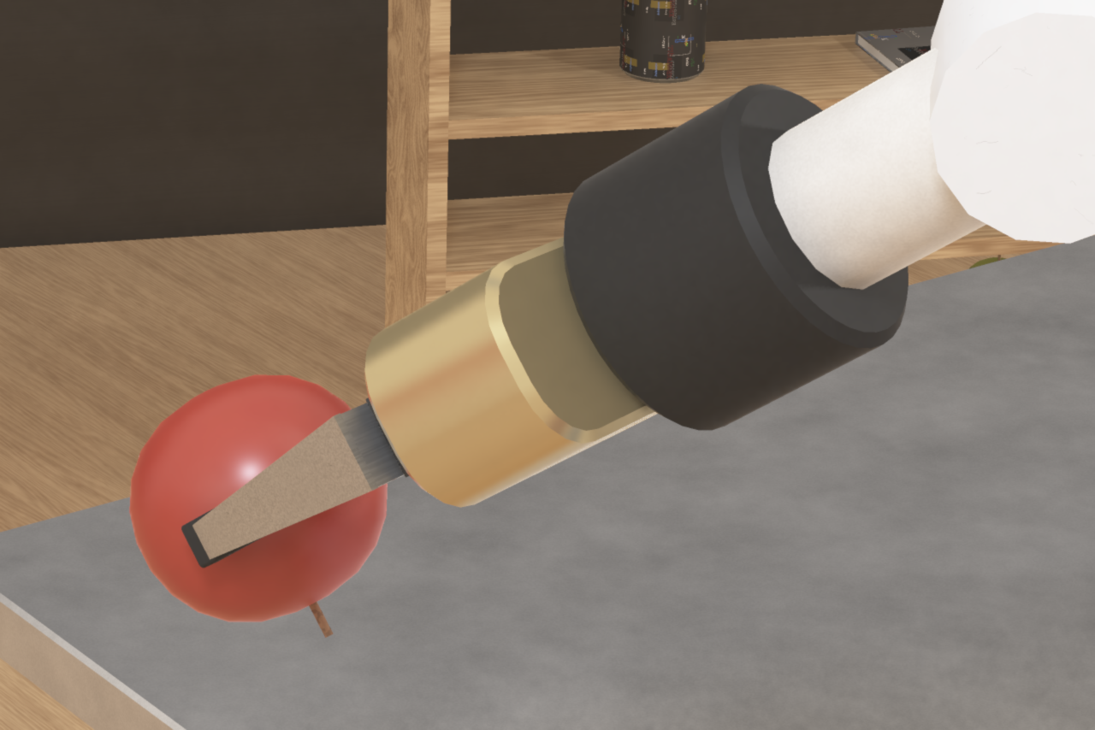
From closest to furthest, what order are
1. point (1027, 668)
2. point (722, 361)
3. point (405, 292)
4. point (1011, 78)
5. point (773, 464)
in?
point (1011, 78) < point (722, 361) < point (1027, 668) < point (773, 464) < point (405, 292)

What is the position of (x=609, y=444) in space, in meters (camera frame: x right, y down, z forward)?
(0.027, 0.035, 1.684)

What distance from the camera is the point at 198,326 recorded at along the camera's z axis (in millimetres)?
3882

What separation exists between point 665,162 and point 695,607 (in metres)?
0.604

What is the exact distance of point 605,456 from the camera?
1672mm

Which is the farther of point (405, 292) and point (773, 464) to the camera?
point (405, 292)

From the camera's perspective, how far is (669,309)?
0.946 metres

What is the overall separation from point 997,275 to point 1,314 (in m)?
2.155

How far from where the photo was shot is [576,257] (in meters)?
0.961

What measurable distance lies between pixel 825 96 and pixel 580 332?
2.339 m

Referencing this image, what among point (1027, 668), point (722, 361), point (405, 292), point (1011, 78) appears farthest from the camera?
point (405, 292)

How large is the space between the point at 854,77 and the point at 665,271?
240.5cm

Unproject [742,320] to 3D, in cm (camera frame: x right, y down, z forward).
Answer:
(4.8, -1.1, 94.0)

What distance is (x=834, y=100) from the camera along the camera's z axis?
3.269 meters

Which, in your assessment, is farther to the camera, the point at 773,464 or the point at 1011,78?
the point at 773,464

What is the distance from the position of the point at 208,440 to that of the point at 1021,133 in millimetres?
261

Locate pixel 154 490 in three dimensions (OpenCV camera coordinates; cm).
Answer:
(-10.8, 3.4, 104.5)

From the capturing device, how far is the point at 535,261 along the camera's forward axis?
958mm

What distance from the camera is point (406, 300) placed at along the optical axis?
10.937 feet

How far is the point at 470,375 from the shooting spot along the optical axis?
94.0 cm

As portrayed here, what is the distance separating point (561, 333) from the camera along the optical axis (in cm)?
95.4

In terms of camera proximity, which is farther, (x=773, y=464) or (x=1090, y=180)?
(x=773, y=464)

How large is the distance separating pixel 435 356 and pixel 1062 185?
0.530 feet
